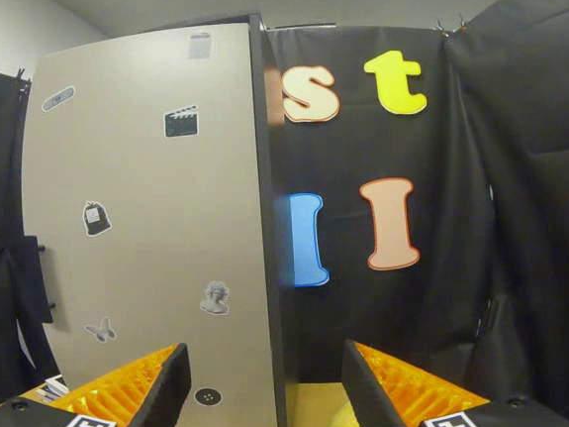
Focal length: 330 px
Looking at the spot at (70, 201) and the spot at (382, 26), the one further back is the spot at (382, 26).
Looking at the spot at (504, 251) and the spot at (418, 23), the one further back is the spot at (418, 23).
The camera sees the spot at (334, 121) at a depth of 95.1 cm.
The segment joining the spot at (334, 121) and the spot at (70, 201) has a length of 80.9 cm.
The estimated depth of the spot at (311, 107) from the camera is 94.8 cm.
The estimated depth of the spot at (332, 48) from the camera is 95.5 cm.
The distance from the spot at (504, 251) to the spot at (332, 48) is 93.5 cm.
